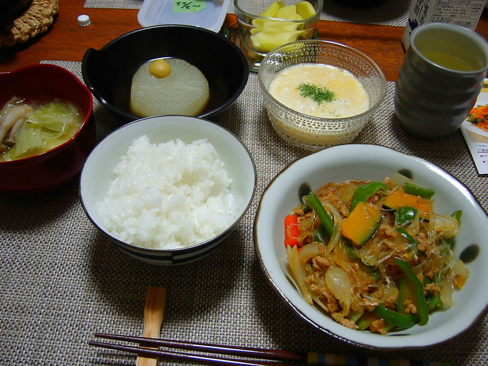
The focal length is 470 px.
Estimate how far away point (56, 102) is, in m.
0.372
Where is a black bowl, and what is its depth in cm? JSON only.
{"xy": [161, 44], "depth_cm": 43.6}
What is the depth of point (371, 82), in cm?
40.3
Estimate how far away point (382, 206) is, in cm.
30.9
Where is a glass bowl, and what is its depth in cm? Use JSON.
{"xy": [318, 125], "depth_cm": 36.3}
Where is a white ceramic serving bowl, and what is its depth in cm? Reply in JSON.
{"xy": [158, 135], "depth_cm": 34.8}
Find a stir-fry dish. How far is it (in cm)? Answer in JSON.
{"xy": [374, 254], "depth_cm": 28.7}
